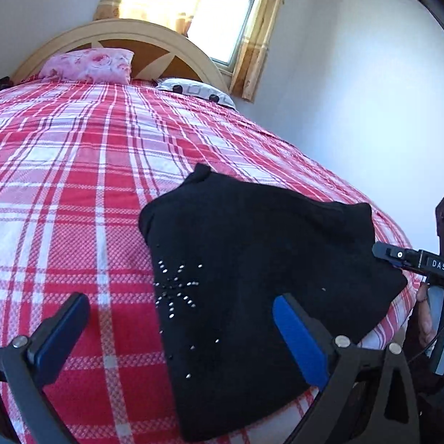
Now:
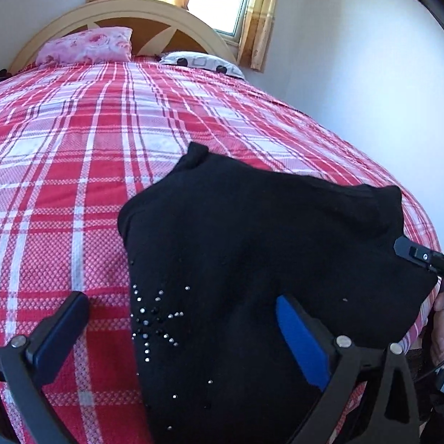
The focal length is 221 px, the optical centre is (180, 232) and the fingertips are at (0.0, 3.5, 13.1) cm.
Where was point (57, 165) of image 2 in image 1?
[76, 173]
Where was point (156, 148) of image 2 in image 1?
[159, 169]
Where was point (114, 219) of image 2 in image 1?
[130, 219]
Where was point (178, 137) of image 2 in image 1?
[177, 161]
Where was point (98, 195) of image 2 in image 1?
[114, 200]
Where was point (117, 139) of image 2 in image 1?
[126, 157]
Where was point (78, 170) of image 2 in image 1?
[95, 179]
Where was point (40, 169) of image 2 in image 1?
[60, 174]
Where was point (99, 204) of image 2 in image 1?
[117, 207]
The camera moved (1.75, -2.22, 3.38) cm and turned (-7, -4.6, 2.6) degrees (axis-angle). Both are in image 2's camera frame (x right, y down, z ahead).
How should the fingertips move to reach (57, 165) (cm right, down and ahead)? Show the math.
In image 1: (76, 173)
Lens distortion: too large to triangulate
Depth ≈ 18.2 cm
Right of the camera ≈ -11.8 cm
Down from the camera ≈ -6.4 cm
Offset = (right, down, depth) - fingertips = (-11.8, -6.4, 18.2) - (0.0, 3.5, 13.1) = (-11.8, -9.9, 5.1) cm
If I closed now, would that point be between the fingertips? no
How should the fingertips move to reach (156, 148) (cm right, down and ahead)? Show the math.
In image 1: (159, 169)
Lens distortion: small
Corrected for the turn = (159, 169) rotated by (7, 4.6, -2.6) degrees = (173, 140)
Shift in x = 173 - 156 = 17 px
Pixels from centre = 173 - 180 = -7 px
Depth = (focal length × move right - pixels from centre × move ahead) / shift = (221 × 1.75 - (-7) × 3.38) / 17 = (386.75 - (-23.66)) / 17 = 410.41 / 17 = 24.1 cm
Right of the camera ≈ -2.8 cm
Down from the camera ≈ -9.6 cm
Offset = (right, down, depth) - fingertips = (-2.8, -9.6, 24.1) - (0.0, 3.5, 13.1) = (-2.8, -13.1, 11.0) cm
If I closed now, would that point be between the fingertips? no
